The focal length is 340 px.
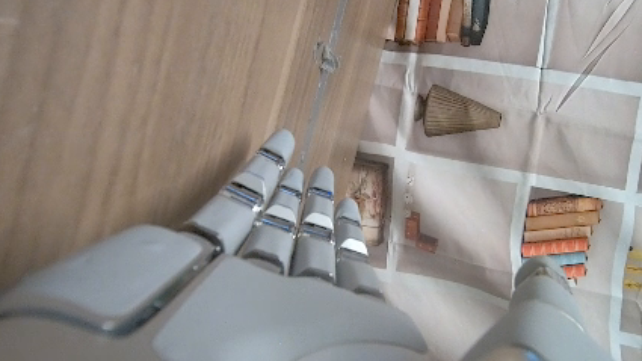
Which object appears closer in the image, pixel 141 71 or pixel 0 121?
pixel 0 121

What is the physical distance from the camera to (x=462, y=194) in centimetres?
52.1

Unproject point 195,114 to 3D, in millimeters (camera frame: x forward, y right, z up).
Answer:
(155, -53, 26)

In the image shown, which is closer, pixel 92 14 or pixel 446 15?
pixel 92 14

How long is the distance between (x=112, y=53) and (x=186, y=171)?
0.184 ft

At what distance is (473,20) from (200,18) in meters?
0.508

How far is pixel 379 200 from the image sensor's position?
55.4 cm

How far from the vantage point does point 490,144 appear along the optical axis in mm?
514

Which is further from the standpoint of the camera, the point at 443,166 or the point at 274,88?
the point at 443,166

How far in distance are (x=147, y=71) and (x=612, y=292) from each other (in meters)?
0.647

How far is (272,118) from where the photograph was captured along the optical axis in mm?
228

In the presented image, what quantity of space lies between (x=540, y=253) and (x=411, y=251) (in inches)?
8.03

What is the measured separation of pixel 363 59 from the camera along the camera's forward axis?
440 mm

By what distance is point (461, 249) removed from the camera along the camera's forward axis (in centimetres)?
51.1

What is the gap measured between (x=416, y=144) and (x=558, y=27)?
0.270 metres

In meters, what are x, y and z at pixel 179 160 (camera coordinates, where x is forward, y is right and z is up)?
(0.152, -0.059, 0.007)

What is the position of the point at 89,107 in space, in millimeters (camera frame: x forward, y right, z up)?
(109, -67, 19)

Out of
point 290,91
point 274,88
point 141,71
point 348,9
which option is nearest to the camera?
point 141,71

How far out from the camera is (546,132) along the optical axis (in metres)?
0.492

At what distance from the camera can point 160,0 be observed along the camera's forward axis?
0.125m

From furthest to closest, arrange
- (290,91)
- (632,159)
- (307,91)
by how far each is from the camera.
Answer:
(632,159) > (307,91) > (290,91)

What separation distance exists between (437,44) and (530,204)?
28.2 centimetres

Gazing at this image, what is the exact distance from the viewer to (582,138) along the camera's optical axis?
1.572 feet
